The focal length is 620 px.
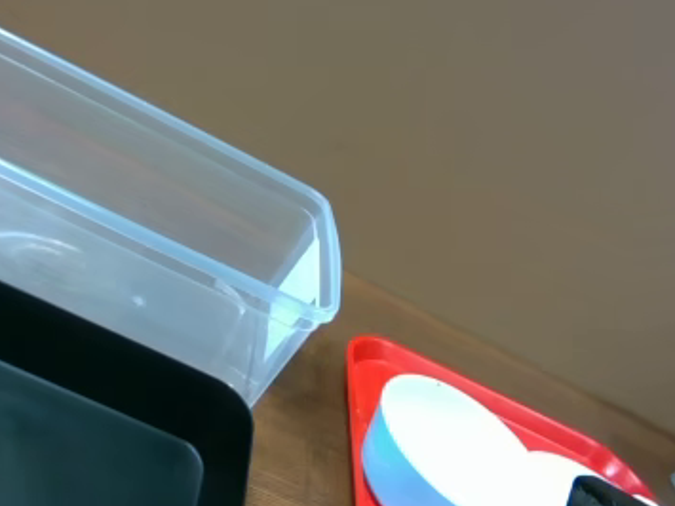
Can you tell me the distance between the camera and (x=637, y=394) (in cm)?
71.2

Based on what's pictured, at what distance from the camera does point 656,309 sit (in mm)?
665

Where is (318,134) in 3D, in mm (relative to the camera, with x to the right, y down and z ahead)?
(-19, -109, 577)

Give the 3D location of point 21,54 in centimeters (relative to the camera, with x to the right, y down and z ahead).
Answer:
(-22.0, -13.9, 41.6)

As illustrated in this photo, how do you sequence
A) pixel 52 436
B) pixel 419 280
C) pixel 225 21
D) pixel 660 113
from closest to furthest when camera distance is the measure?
1. pixel 52 436
2. pixel 225 21
3. pixel 660 113
4. pixel 419 280

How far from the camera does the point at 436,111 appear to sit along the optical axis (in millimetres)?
571

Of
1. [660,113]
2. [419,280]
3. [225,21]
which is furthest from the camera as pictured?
[419,280]

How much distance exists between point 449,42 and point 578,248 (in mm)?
240

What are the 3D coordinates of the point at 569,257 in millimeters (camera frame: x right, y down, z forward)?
(226, 6, 637)

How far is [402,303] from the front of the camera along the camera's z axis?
2.103 feet

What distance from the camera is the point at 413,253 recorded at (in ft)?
2.08

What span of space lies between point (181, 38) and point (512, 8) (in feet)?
0.91

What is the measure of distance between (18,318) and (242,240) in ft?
0.68

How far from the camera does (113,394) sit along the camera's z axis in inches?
12.11

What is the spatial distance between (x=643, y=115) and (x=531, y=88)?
10.3cm

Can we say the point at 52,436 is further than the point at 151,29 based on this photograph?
No

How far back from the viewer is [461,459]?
38.0 cm

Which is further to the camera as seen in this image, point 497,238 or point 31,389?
point 497,238

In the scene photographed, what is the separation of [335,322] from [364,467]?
0.17m

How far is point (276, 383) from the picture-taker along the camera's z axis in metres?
0.41

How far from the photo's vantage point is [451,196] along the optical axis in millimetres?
607

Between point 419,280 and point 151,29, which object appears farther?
point 419,280

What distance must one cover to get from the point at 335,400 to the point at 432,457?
9.0 centimetres
